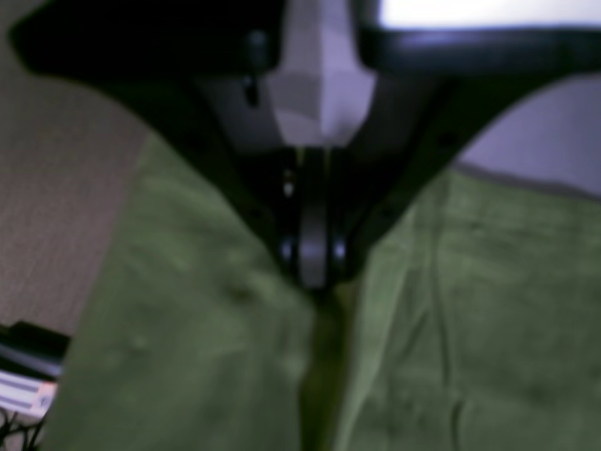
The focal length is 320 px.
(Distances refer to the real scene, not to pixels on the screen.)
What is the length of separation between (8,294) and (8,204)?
0.200 meters

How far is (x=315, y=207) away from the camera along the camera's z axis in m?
0.093

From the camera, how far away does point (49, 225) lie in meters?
0.781

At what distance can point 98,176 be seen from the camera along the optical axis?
829 millimetres

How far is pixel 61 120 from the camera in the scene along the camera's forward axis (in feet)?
2.813

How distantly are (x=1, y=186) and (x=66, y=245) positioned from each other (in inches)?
7.96

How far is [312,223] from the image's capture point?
0.093 meters

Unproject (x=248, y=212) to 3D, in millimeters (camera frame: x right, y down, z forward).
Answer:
(-14, -3, 85)

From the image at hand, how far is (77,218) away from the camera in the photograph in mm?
793

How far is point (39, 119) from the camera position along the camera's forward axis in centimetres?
85.1

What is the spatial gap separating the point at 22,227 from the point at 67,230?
8.8cm

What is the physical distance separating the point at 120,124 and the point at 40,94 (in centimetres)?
19.6

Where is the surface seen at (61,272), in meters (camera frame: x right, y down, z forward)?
(-0.512, 0.100, 0.756)

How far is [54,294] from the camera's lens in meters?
0.743

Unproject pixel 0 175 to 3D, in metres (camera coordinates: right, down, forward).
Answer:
(-0.676, -0.113, 0.798)

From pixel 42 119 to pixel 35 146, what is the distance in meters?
0.073

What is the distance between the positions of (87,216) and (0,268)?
186 millimetres

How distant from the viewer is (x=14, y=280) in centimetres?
73.9
